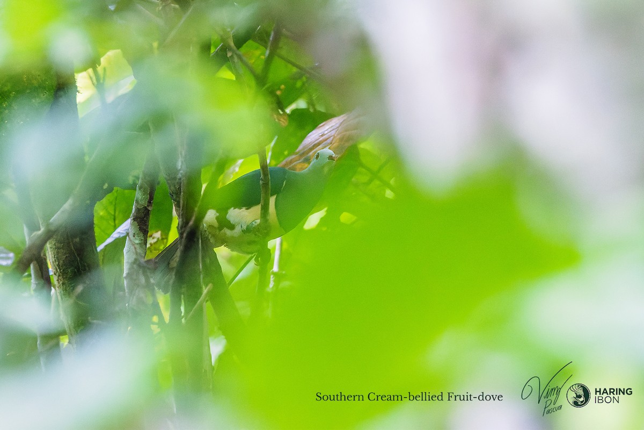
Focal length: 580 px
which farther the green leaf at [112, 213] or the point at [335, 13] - the green leaf at [112, 213]
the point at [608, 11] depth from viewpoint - 52 centimetres
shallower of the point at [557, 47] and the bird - the point at [557, 47]
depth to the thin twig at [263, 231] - 81 centimetres
